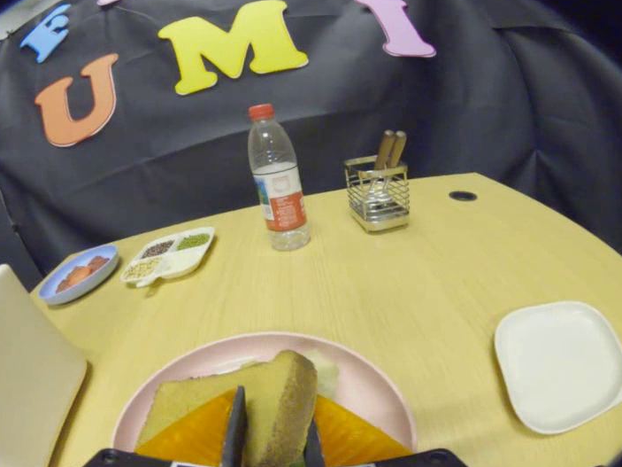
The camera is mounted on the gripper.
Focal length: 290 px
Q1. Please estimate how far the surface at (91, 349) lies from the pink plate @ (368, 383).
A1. Just about 32.2 centimeters.

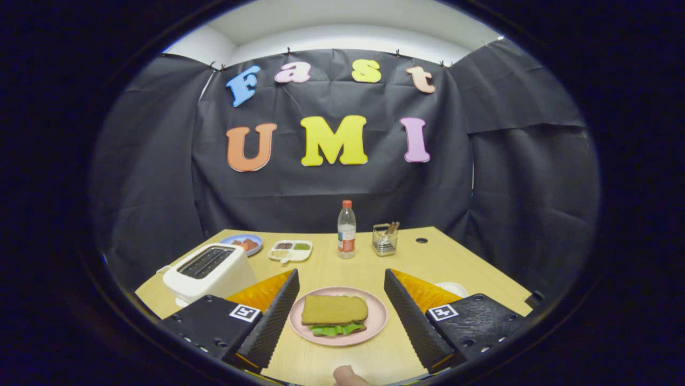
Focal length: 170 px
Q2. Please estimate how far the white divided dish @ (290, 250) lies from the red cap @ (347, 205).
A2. Just about 29.7 centimeters.

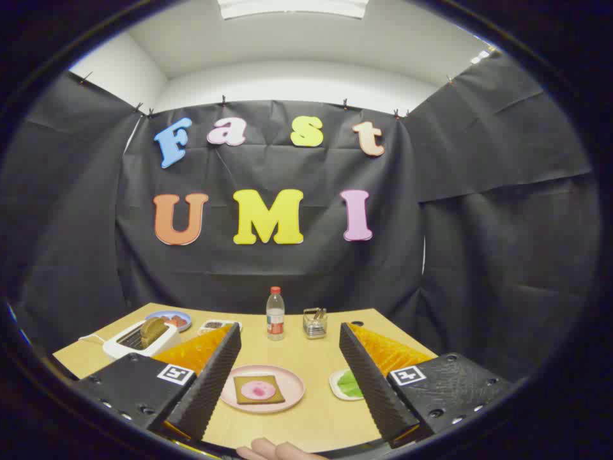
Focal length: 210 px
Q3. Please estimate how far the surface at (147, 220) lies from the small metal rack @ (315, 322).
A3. Just about 103.1 centimeters.

